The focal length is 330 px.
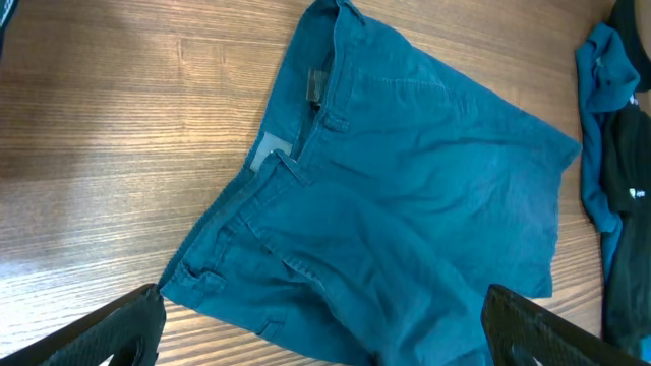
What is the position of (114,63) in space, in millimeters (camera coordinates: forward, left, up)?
(263, 170, 97)

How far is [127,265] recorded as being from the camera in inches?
10.22

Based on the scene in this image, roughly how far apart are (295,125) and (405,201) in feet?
0.506

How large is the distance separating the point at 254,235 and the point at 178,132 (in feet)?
0.362

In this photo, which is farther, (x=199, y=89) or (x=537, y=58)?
(x=537, y=58)

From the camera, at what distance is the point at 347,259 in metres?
0.337

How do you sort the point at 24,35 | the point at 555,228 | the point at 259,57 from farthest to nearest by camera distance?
1. the point at 555,228
2. the point at 259,57
3. the point at 24,35

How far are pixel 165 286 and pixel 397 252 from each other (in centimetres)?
23.0

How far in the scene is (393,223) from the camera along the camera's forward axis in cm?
36.4

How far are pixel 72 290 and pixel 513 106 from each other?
0.555m

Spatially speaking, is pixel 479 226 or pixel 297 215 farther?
pixel 479 226

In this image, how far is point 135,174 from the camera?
266 mm

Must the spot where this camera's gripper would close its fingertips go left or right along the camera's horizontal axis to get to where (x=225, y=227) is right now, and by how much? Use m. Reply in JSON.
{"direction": "left", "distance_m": 0.085}

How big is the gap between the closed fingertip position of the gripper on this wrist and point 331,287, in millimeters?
236

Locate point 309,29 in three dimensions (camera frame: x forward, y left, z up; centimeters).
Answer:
(33.8, 1.7, 15.8)

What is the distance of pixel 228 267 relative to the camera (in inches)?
11.13

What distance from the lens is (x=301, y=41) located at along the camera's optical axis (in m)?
0.334

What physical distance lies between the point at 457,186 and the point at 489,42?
0.232 meters

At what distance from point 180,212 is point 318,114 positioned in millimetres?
156

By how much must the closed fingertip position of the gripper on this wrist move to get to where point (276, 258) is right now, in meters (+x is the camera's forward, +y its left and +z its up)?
(0.205, 0.044, -0.034)

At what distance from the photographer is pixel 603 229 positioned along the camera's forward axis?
563 mm

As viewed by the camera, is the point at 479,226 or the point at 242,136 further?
the point at 479,226

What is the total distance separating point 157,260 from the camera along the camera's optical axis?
27.0 centimetres

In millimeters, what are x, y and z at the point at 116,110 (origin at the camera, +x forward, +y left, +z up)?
(262, 168, 59)

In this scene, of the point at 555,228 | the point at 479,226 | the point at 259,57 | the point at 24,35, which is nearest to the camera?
the point at 24,35

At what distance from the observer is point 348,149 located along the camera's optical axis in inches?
13.58

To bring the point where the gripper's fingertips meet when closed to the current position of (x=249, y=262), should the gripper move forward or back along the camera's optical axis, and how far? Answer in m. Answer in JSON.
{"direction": "forward", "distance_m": 0.195}
